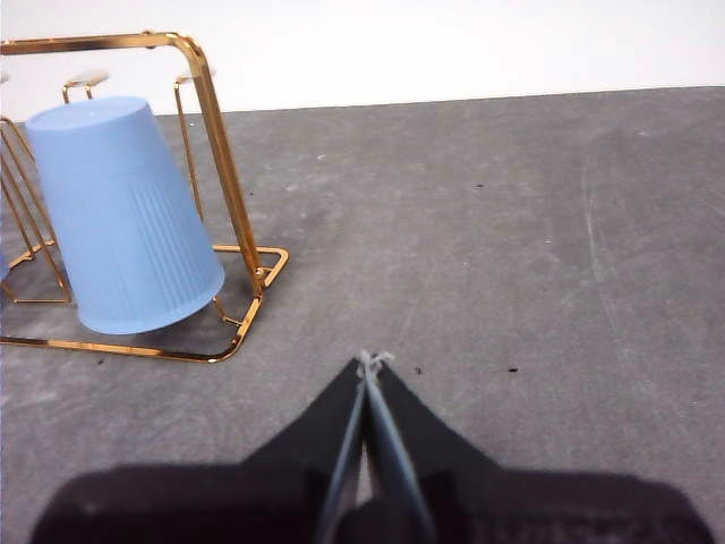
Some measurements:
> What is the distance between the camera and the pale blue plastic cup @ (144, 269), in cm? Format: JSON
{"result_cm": 26.0}
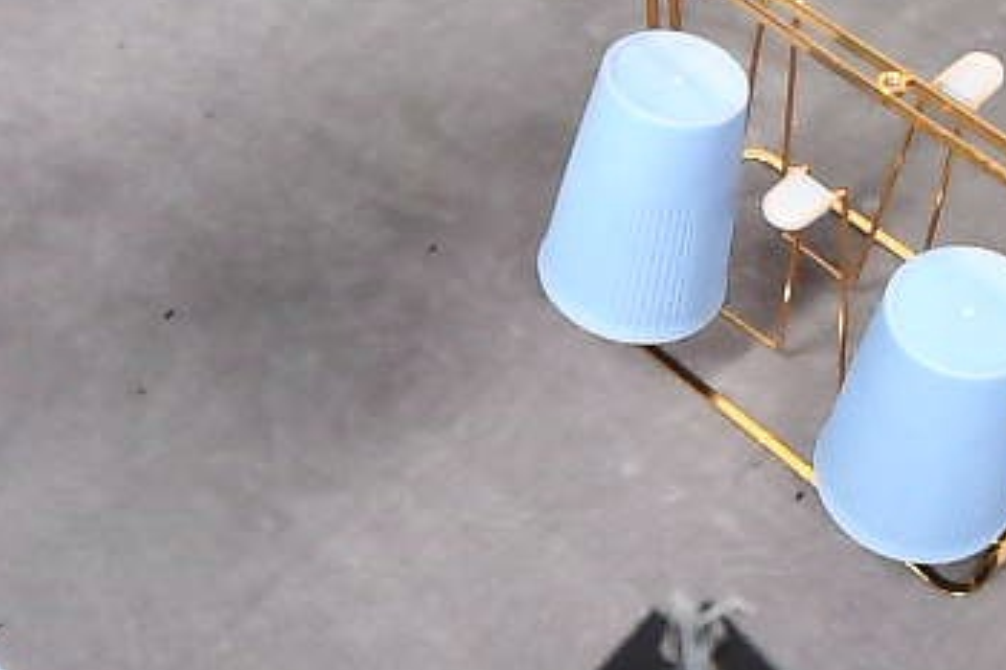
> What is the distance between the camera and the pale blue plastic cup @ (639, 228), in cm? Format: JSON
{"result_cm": 47.8}
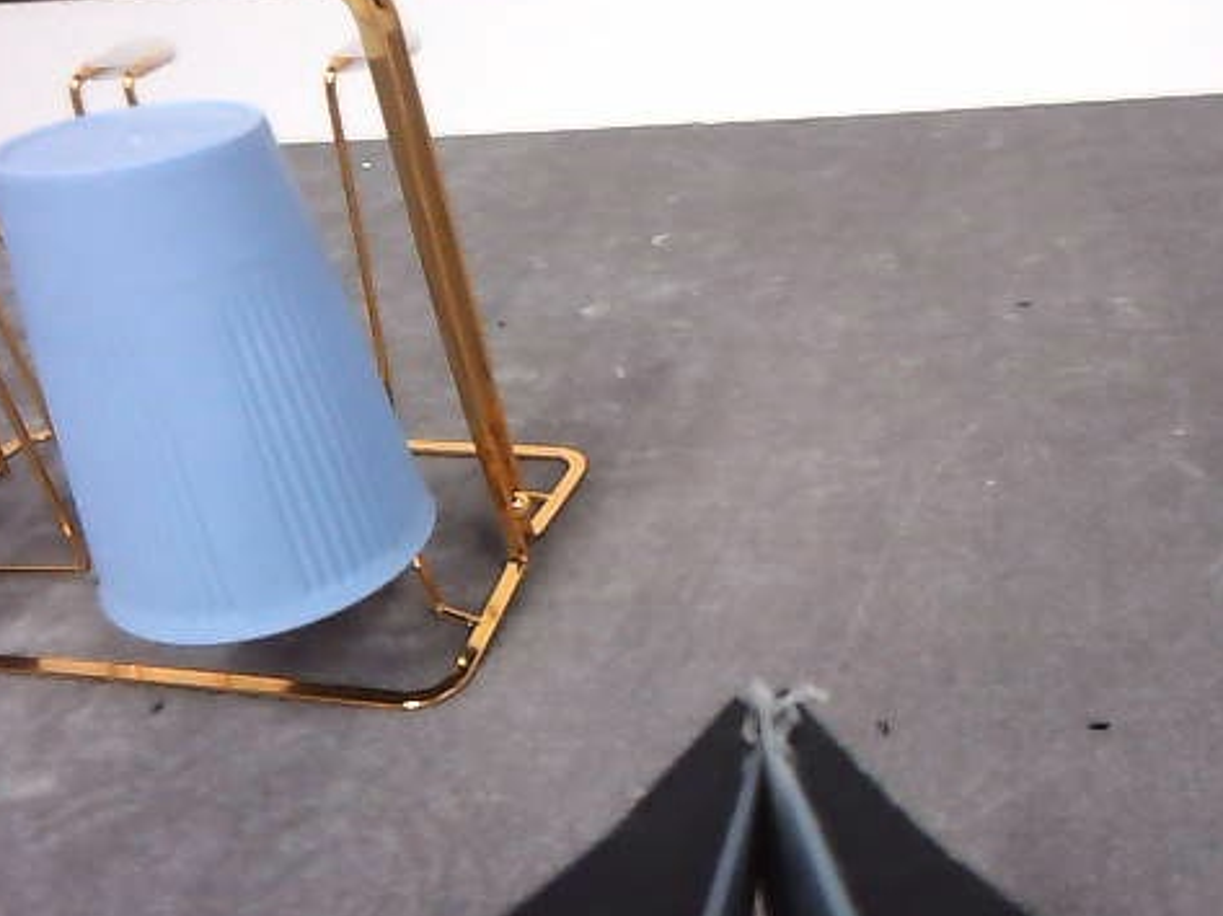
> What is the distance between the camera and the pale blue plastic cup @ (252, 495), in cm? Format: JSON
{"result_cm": 26.0}
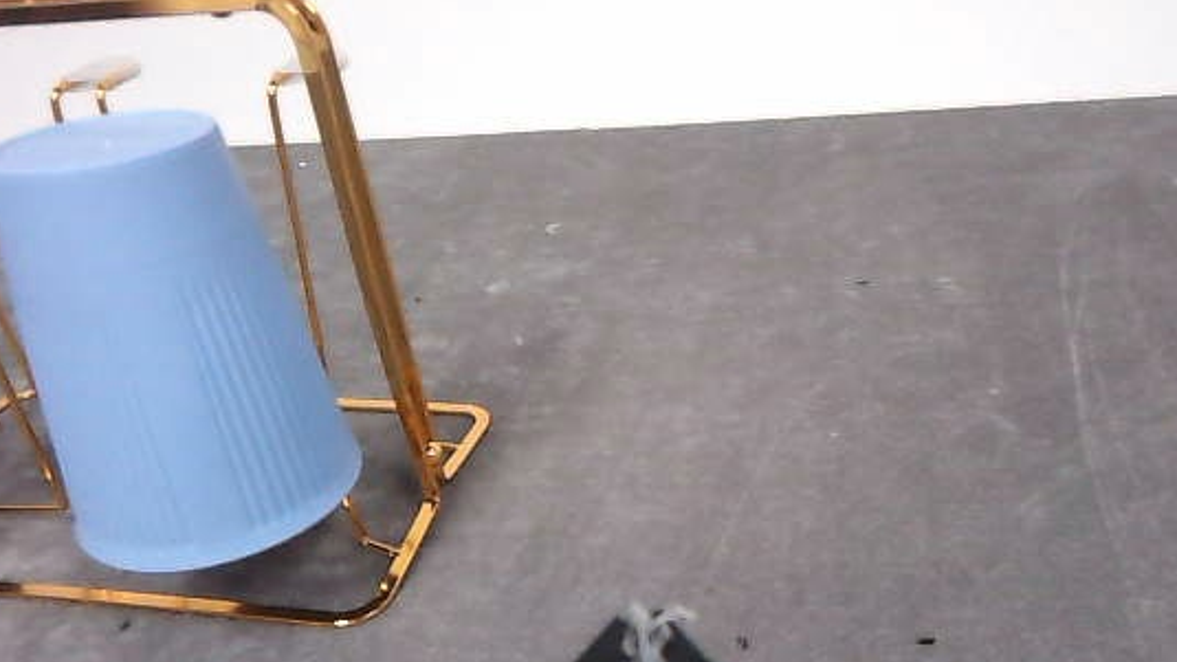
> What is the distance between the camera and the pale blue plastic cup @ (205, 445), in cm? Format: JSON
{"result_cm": 25.9}
